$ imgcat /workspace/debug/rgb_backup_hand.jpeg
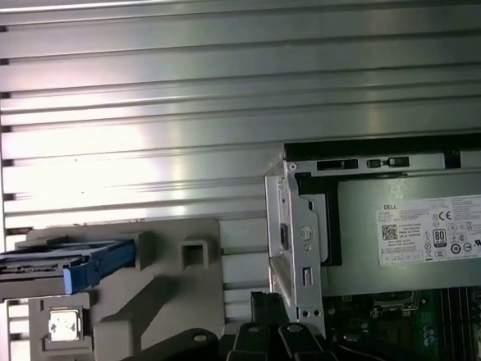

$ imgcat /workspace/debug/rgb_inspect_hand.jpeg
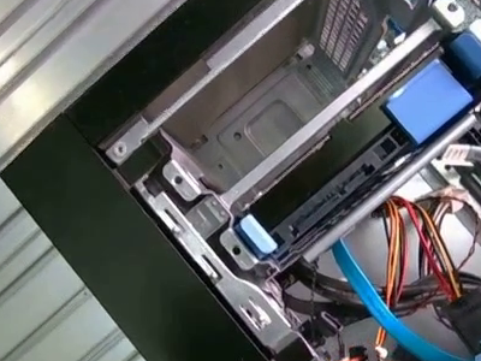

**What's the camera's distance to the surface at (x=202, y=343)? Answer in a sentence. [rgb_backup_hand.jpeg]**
The distance from the camera to the surface at (x=202, y=343) is 102 mm.

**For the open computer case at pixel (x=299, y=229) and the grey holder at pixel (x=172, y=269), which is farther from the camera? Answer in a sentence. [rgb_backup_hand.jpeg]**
Between the open computer case at pixel (x=299, y=229) and the grey holder at pixel (x=172, y=269), the one lying at greater depth is the grey holder.

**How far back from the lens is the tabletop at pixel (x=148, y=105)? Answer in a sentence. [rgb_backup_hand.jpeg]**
Measured from the camera, the tabletop at pixel (x=148, y=105) is 381 mm away.

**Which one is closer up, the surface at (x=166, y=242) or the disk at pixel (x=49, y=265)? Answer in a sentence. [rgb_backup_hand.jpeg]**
Depth-wise, of the surface at (x=166, y=242) and the disk at pixel (x=49, y=265), the nearer is the disk at pixel (x=49, y=265).

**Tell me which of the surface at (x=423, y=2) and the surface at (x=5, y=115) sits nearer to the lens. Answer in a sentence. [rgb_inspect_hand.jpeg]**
Comparing the surface at (x=423, y=2) and the surface at (x=5, y=115), the smaller distance from the camera belongs to the surface at (x=423, y=2).

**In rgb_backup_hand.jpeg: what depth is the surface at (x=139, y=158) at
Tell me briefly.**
The surface at (x=139, y=158) sits 378 mm from the camera.

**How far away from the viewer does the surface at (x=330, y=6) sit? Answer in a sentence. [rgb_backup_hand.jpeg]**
In camera coordinates, the surface at (x=330, y=6) has a depth of 387 mm.

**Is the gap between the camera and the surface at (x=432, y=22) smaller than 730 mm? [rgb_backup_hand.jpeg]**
yep

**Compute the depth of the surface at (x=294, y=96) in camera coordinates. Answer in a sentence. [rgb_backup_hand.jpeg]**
The camera sees the surface at (x=294, y=96) at a depth of 382 mm.

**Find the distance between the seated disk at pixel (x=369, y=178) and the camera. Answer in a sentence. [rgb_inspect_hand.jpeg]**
The scene depth at the seated disk at pixel (x=369, y=178) is 191 mm.

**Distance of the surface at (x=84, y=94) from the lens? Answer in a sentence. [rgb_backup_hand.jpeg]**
Along the camera's viewing axis, the surface at (x=84, y=94) is 382 mm out.

